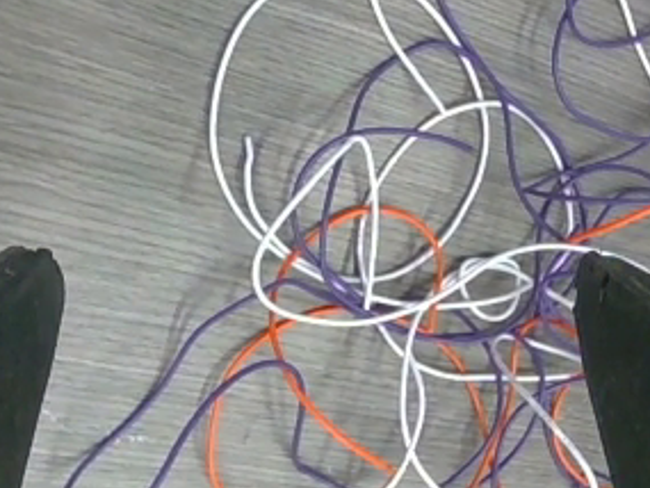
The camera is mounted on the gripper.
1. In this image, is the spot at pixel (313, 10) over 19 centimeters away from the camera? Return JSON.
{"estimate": true}
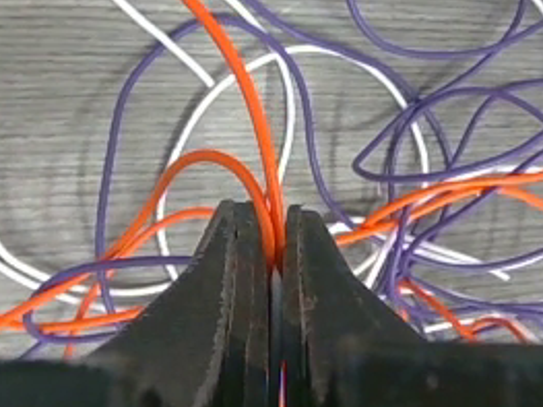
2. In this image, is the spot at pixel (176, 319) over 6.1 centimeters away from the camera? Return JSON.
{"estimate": true}
